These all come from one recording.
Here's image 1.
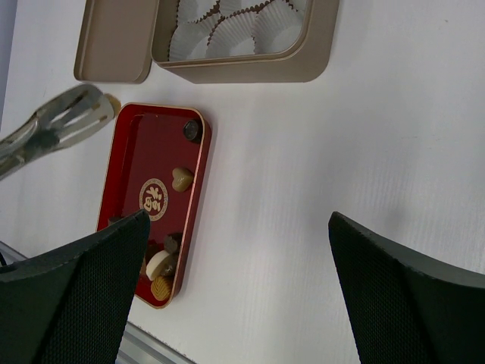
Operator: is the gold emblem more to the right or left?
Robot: left
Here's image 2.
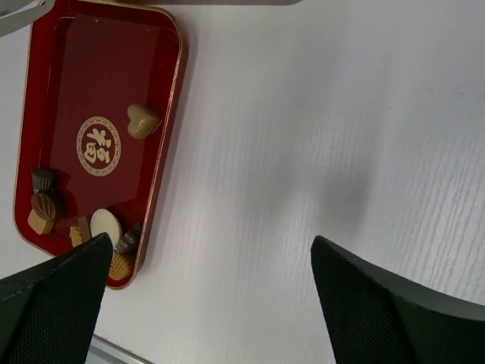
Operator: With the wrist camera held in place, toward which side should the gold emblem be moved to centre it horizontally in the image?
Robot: right
